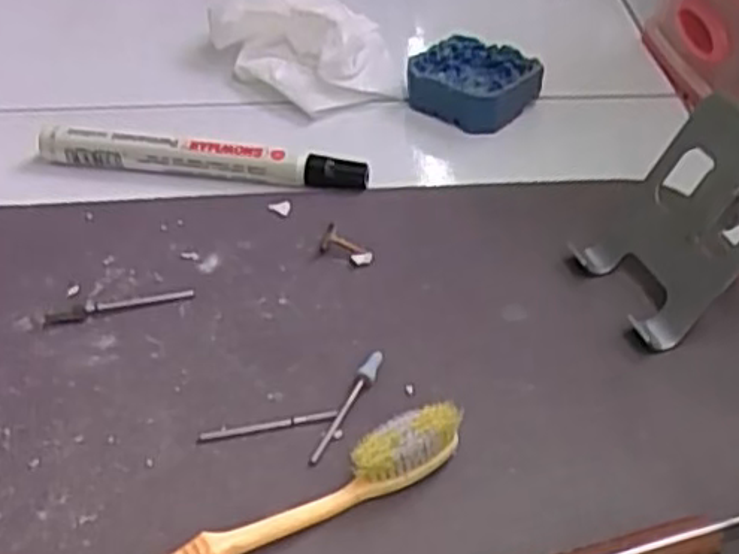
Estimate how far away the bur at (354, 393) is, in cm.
28.5
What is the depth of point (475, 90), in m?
0.422
